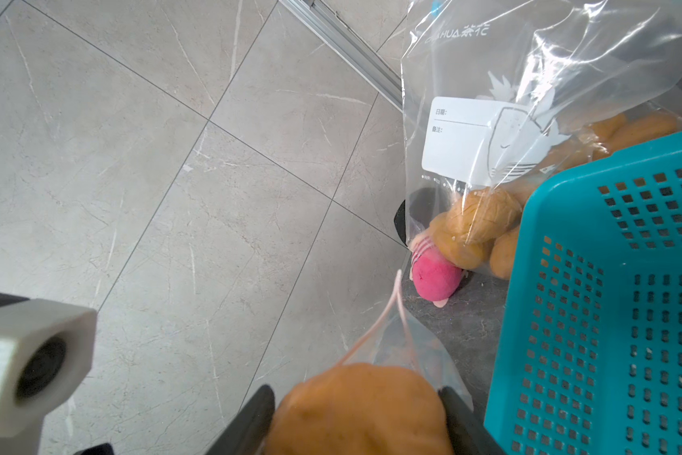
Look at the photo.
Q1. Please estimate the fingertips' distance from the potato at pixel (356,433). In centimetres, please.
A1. Something like 2.6 centimetres.

